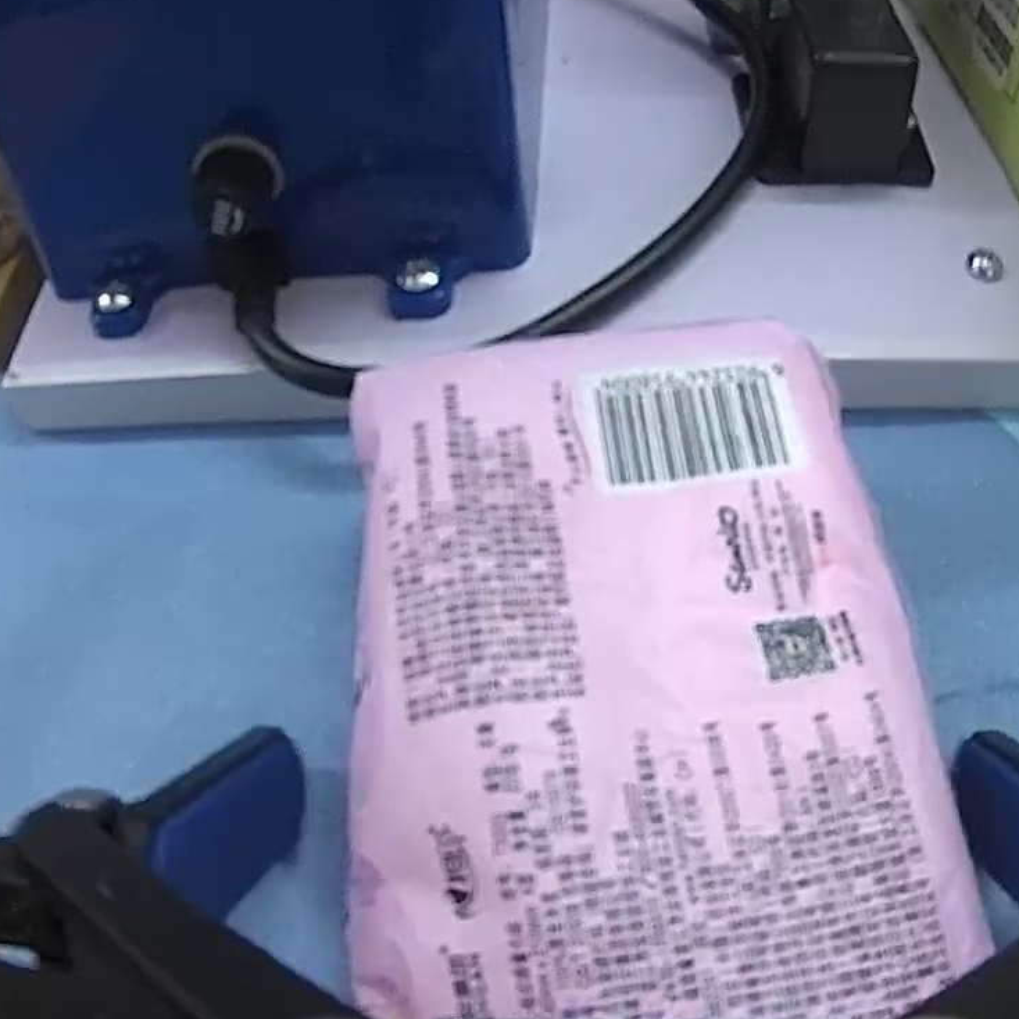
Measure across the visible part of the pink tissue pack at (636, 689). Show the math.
Actual size ≈ 7.0 cm
Edge pixels: (355, 702), (921, 676)
Size in pixels = √((921 − 355)² + (702 − 676)²) = 567 px
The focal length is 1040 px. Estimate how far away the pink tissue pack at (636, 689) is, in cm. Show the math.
Depth = focal length × actual size ÷ size in pixels = 1040 × 7.0 ÷ 567 = 12.8 cm
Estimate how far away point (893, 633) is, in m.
0.13
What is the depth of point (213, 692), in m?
0.15
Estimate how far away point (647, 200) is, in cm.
19.7
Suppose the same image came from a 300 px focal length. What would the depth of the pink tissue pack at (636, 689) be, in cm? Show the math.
Depth = focal length × actual size ÷ size in pixels = 300 × 7.0 ÷ 567 = 3.7 cm
